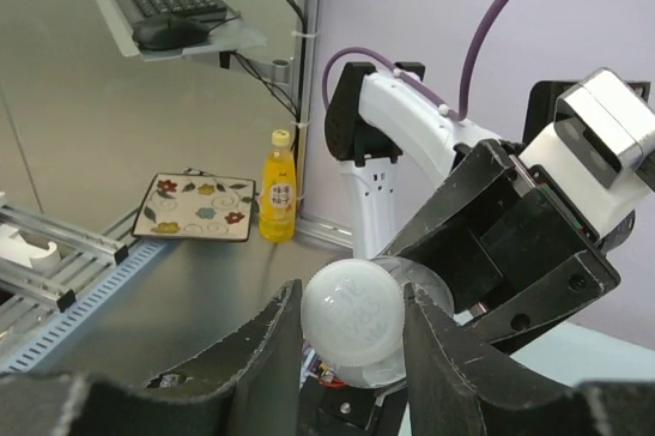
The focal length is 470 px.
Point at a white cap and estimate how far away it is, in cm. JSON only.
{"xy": [351, 314], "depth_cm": 14.1}
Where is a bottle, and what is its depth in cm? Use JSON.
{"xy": [279, 182], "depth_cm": 83.2}
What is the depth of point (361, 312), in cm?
14.1
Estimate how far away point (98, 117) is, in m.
1.30
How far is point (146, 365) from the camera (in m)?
0.67
